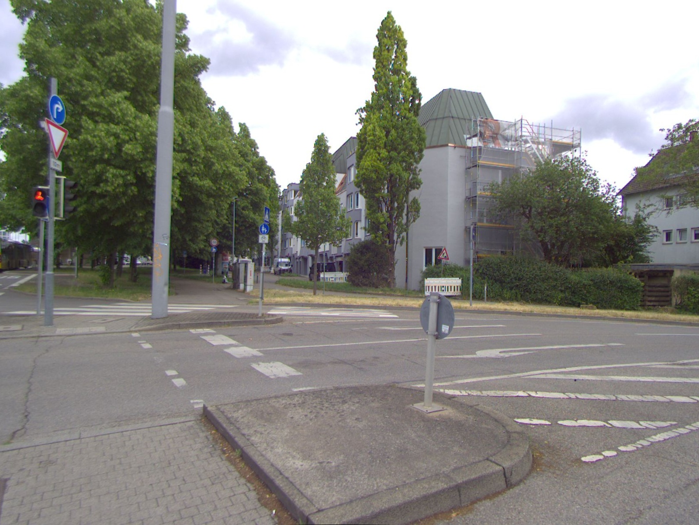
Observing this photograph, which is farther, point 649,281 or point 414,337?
point 649,281

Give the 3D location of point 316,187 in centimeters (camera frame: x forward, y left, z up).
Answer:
(1986, 152, 335)

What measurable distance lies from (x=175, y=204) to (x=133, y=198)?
2.52 metres

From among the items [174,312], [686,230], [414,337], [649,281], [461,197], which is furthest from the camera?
[686,230]

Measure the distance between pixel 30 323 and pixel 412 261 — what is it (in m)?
24.9

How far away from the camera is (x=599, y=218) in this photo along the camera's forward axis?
25441mm

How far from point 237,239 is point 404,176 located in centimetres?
1657

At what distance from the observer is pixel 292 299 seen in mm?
15456

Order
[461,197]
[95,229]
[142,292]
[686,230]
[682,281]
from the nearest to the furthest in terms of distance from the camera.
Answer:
[142,292], [95,229], [682,281], [461,197], [686,230]

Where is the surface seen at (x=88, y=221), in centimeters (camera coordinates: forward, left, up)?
(1705, 1045, 157)

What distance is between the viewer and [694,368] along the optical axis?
6.47 metres

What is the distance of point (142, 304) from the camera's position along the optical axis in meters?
11.7

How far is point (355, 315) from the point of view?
11324 millimetres

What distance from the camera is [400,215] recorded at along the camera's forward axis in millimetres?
26096

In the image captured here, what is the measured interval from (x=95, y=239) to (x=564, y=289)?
23.0 meters

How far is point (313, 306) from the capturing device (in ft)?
42.6

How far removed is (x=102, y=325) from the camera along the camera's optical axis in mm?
8438

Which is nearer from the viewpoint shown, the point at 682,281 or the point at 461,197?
the point at 682,281

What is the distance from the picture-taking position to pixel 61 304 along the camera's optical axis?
1138 cm

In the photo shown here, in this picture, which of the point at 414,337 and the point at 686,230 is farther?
the point at 686,230

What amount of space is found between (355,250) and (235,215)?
1302cm

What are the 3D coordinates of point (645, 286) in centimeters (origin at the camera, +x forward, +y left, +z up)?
(2572, -1749, -138)

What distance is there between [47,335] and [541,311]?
1480 centimetres
